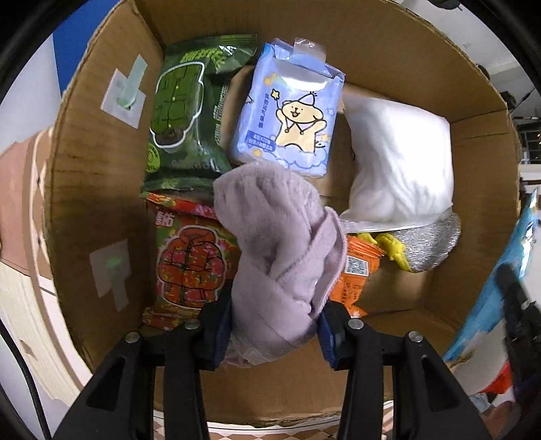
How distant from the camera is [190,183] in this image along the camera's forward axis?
4.86 inches

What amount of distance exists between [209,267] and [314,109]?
12.6 centimetres

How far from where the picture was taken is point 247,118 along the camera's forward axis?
109 mm

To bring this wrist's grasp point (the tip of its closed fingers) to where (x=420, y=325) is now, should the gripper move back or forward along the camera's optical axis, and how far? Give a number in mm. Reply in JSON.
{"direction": "forward", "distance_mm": 32}

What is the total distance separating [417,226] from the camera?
0.465 ft

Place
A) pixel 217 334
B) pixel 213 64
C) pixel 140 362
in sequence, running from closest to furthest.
pixel 140 362
pixel 217 334
pixel 213 64

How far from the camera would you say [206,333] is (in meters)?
0.071

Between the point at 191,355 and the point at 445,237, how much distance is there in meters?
0.211

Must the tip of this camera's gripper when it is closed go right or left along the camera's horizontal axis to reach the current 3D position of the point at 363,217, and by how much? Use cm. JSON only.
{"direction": "right", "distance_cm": 6.5}

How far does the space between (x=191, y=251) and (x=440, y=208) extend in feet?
0.606

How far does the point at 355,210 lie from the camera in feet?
0.458

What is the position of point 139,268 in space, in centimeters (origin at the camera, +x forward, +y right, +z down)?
(13.7, -10.6, 3.3)

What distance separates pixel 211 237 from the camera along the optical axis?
0.410 ft

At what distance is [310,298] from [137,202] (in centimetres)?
13.5

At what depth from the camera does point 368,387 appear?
4.2 centimetres

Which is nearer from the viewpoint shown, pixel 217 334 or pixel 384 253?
pixel 217 334

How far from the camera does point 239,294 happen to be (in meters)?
0.090

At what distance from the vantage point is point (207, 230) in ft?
0.409

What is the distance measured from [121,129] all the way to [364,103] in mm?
165

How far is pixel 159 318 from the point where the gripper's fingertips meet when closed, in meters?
0.096

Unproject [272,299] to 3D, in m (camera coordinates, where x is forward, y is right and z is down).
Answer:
(0.080, 0.000, 0.029)

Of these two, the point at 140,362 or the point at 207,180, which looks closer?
the point at 140,362

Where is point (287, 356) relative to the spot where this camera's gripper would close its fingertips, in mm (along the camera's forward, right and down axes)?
(0, 11, 60)

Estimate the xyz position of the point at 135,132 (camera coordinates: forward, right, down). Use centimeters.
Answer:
(10.9, -9.6, -6.6)

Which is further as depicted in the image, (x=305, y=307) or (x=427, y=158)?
(x=427, y=158)

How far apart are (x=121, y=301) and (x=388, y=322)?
0.784 ft

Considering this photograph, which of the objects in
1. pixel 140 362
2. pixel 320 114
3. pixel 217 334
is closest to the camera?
pixel 140 362
